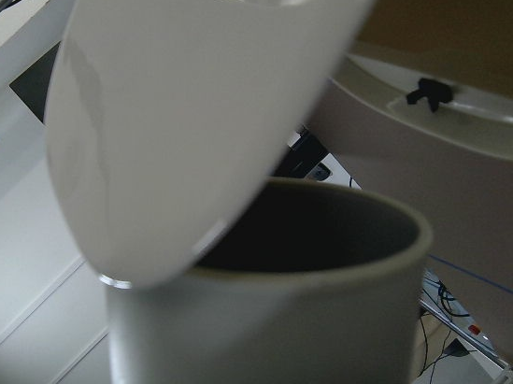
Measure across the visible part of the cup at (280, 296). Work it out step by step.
Real span ≈ 7.0 cm
Endpoints: (107, 296), (418, 296)
Span in the image = 418 − 107 = 311 px
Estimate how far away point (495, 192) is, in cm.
43.7
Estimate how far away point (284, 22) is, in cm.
6.2
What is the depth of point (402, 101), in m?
0.163
